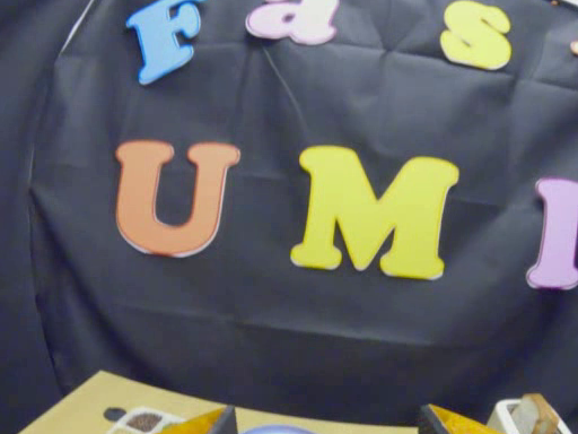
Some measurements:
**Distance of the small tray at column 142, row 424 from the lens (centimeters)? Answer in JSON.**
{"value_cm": 58.2}

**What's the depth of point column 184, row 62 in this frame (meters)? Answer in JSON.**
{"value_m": 0.844}

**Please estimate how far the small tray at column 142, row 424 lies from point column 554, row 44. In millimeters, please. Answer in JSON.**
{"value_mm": 1459}

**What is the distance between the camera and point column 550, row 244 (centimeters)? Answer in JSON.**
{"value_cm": 69.4}

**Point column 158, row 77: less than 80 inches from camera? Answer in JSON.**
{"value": true}

